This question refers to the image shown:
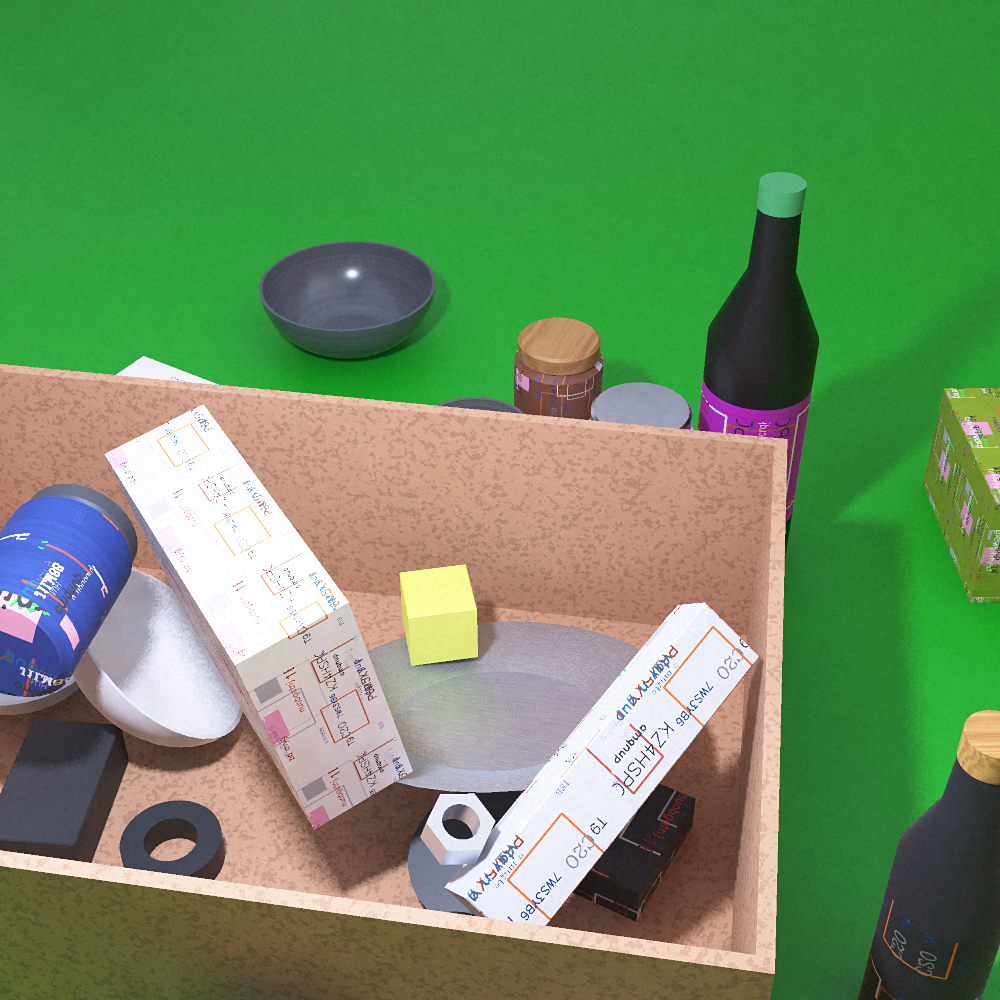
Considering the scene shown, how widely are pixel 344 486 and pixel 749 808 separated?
37.2 cm

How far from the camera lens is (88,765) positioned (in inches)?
36.26

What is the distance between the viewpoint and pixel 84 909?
71.1 cm

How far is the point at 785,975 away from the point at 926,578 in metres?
0.372

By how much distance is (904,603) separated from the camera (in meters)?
1.093

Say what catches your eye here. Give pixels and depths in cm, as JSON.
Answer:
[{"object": "jar", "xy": [58, 583], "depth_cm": 83.0}]

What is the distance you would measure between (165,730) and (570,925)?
270 millimetres

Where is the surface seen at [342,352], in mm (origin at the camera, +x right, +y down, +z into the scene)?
(-137, -128, 1305)

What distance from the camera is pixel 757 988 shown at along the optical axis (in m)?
0.664

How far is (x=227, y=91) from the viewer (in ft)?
5.912

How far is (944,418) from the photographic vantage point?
1.146m

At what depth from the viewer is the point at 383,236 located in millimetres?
1522

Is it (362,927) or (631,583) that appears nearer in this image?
(362,927)

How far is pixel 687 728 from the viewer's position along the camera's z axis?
0.807 m

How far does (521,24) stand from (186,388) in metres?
1.133

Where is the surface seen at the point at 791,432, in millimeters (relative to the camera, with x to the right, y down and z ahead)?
(202, -47, 1043)

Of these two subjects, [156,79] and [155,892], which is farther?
[156,79]

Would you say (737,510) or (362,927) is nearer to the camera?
(362,927)
